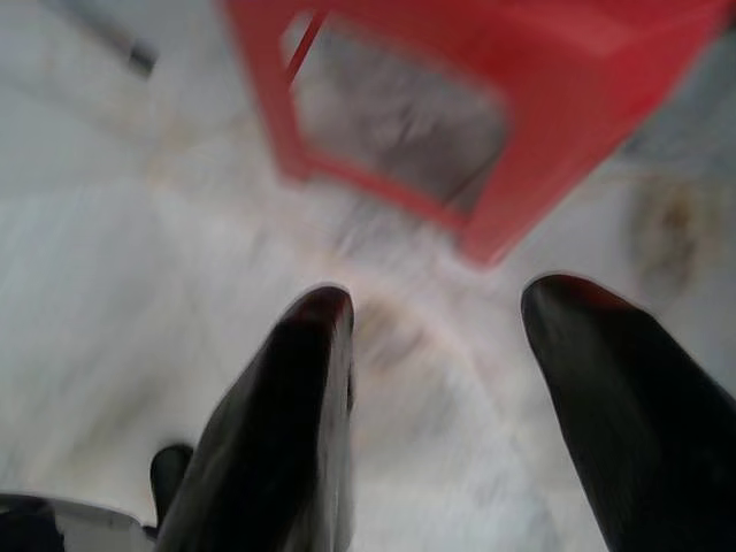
viewer distance to point (357,109) (centimetres): 66
real distance point (120,255) to point (561,280) (centimetres): 69
point (561,280) depth (centimetres): 9
